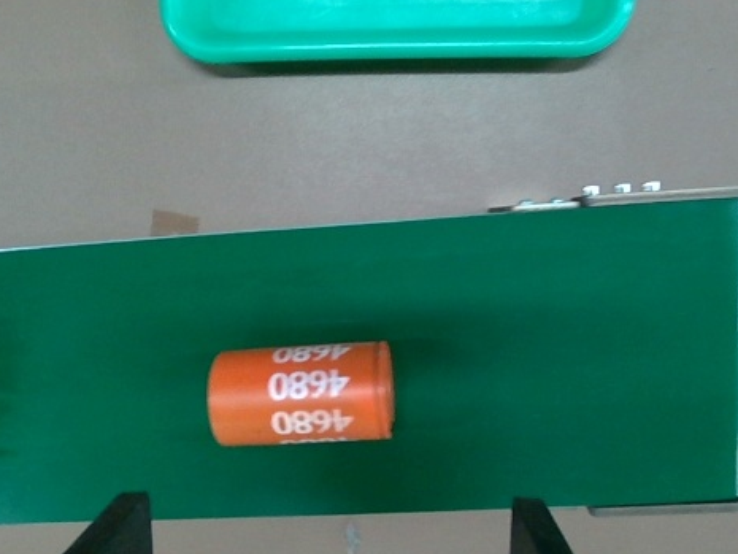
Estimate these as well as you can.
**Does the surface at x=361, y=146 lie farther from the camera than the surface at x=119, y=548?
a) Yes
b) No**
a

**What depth would a depth sensor at the camera report for the surface at x=526, y=159?
a) 0.611 metres
b) 0.353 metres
c) 1.827 metres
d) 1.057 metres**
b

**How much farther from the viewer is the surface at x=322, y=145 than the surface at x=592, y=475?
a) 0.125 metres
b) 0.252 metres
c) 0.031 metres
d) 0.062 metres**
d

**Under 0.4 metres from the camera, the surface at x=322, y=503?
a) No
b) Yes**
b

